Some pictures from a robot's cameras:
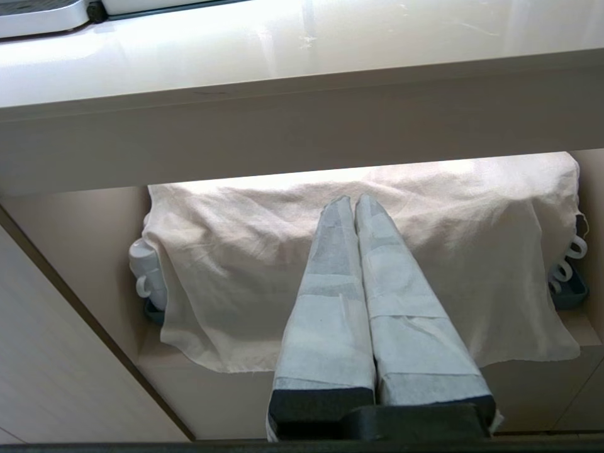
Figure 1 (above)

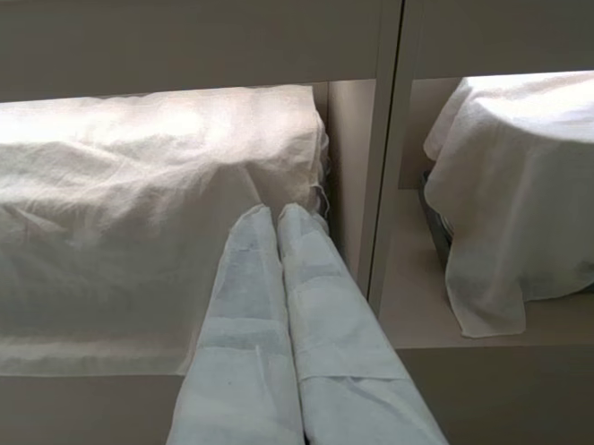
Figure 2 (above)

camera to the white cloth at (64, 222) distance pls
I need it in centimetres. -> The white cloth at (64, 222) sits about 74.2 centimetres away.
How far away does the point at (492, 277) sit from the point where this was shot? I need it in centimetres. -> About 80.3 centimetres.
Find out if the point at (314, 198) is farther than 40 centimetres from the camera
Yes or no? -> Yes.
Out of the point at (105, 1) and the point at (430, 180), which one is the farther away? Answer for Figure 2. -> Probably the point at (430, 180).
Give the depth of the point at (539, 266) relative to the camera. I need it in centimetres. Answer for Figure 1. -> It's 62.1 centimetres away.
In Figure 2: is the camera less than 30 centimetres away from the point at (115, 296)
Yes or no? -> No.
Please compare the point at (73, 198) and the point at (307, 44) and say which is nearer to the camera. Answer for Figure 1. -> The point at (307, 44) is nearer.
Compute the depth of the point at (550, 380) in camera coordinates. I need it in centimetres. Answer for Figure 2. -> Roughly 85.5 centimetres.
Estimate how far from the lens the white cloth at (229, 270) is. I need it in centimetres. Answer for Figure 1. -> Close to 70.8 centimetres.
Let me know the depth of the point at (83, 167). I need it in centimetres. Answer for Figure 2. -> Its depth is about 77.1 centimetres.
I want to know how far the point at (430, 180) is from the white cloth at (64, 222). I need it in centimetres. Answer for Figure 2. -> About 50.1 centimetres.
